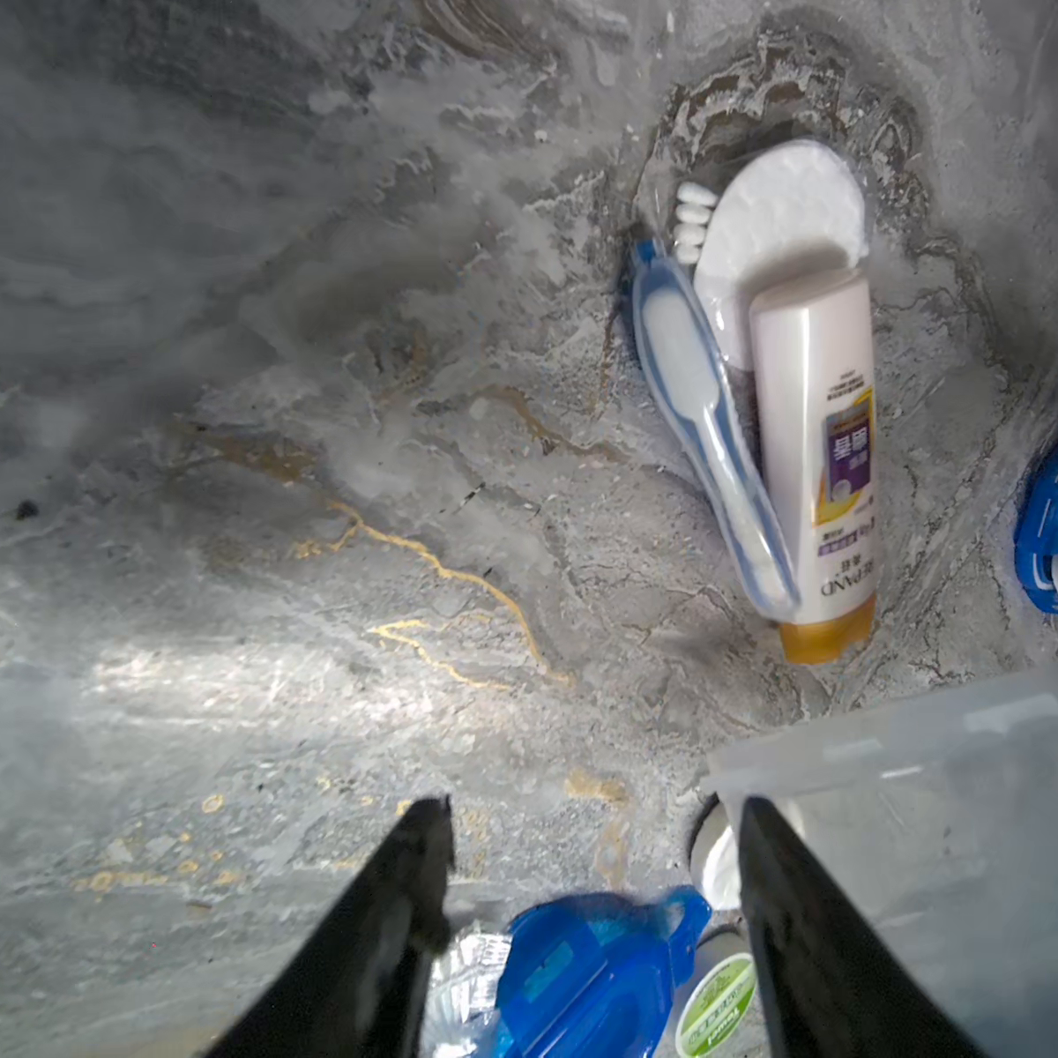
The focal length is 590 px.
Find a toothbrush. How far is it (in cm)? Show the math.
Position in the image: (704, 429)
Endpoints: (640, 243), (770, 618)
Size in the image = √((770 − 640)² + (618 − 243)²) = 397 px
Physical size ≈ 11.6 cm
Distance from the camera = focal length × physical size ÷ size in the image = 590 × 11.6 ÷ 397 = 17.2 cm
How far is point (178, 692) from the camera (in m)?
0.12
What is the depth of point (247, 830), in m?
0.14
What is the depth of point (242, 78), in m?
0.11
